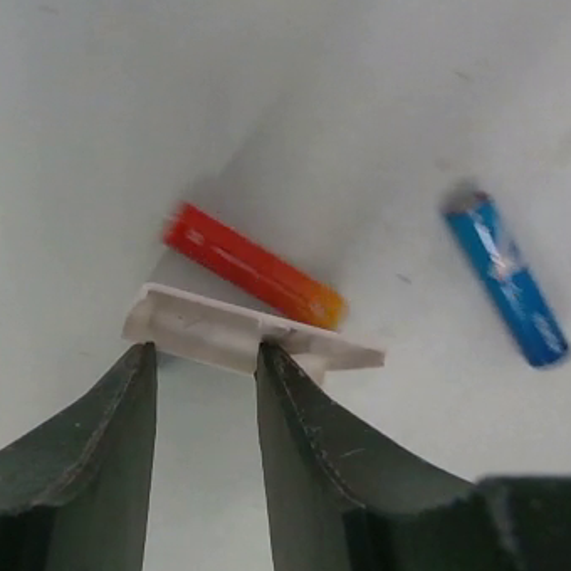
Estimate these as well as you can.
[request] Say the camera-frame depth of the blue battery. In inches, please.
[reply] 5.6
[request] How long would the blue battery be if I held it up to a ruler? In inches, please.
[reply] 1.8
